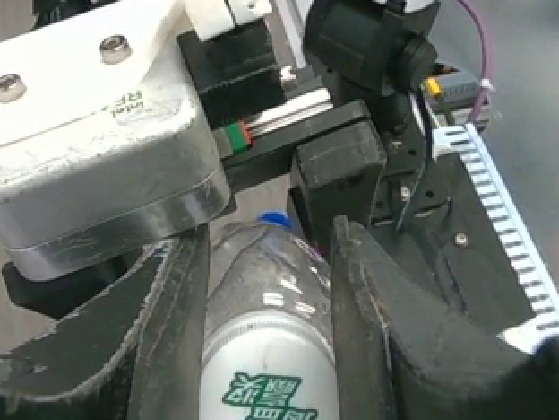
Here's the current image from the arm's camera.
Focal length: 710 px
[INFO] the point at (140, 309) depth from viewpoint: 0.09 m
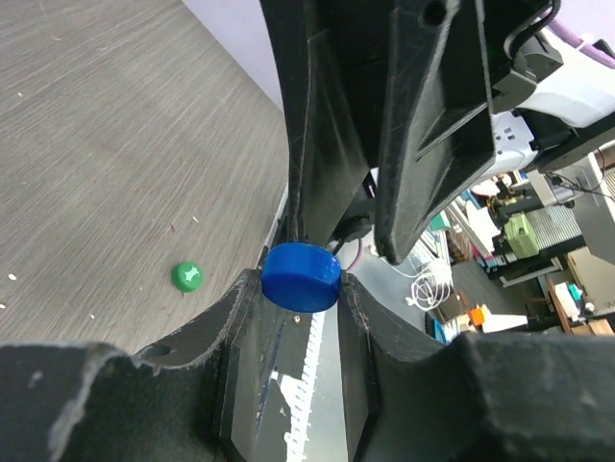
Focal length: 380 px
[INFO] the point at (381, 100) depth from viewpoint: 0.17 m
